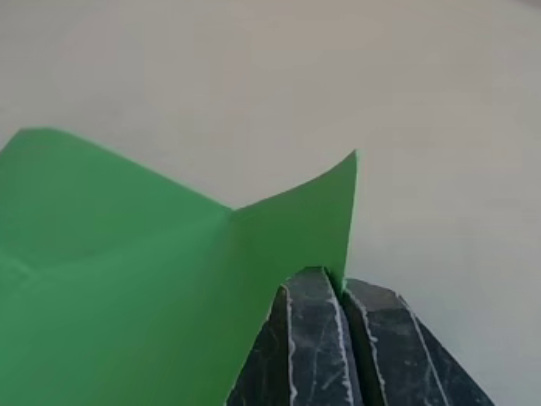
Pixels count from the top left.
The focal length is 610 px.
**Which is nearer in depth, the surface at x=434, y=388 or the surface at x=239, y=230?**
the surface at x=434, y=388

**Could you tell me how far apart the surface at x=282, y=211 and the surface at x=281, y=388 really are?**
approximately 0.081 m

**How far is the surface at x=282, y=211 from me, looking through this camera?**
approximately 0.144 m

